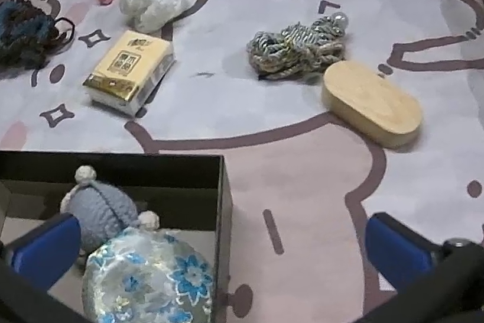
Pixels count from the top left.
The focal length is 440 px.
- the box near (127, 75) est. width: 78 mm
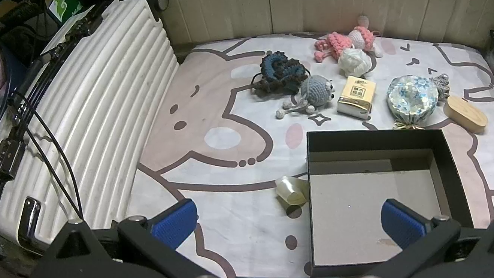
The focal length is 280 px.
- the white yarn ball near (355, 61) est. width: 59 mm
